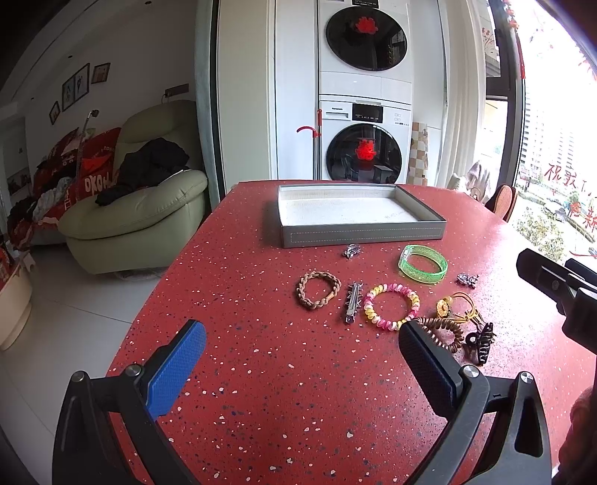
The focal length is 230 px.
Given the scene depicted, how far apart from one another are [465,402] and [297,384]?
0.149 m

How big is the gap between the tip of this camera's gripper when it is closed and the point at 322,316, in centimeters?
11.2

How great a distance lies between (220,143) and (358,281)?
1.103 metres

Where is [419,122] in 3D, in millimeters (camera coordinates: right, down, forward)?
(831, -929, 1261)

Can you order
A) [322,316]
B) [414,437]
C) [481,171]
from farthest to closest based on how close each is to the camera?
1. [481,171]
2. [322,316]
3. [414,437]

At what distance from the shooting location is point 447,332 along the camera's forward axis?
204 millimetres

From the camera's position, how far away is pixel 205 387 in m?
0.165

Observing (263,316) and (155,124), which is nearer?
(263,316)

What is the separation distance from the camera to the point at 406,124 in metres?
1.186

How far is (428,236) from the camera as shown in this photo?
36.0cm

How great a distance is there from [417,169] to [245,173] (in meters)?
1.153

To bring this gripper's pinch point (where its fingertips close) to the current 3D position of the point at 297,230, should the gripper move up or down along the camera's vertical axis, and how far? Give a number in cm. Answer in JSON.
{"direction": "up", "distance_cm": 7.0}

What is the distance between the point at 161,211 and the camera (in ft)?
2.855

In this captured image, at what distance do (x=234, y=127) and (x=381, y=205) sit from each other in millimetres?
900

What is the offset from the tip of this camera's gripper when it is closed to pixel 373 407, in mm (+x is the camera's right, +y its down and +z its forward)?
(58, 87, 18)

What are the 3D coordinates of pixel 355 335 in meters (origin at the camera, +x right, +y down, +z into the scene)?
(0.054, 0.079, 0.212)

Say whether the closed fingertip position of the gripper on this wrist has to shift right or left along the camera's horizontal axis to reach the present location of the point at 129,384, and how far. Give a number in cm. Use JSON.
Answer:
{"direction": "left", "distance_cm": 5.9}

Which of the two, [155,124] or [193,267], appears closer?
[193,267]

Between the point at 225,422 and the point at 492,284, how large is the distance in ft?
1.250

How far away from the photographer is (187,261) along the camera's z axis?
0.327 meters

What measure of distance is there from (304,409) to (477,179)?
1.184 metres

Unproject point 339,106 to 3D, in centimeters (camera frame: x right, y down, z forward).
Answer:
(23.3, -88.8, 116.0)

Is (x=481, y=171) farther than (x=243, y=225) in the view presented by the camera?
Yes

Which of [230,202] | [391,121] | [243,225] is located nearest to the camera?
[243,225]

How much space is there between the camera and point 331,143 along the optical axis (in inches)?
50.92

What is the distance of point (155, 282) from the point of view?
1.100 meters

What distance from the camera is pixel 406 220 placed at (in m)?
0.422
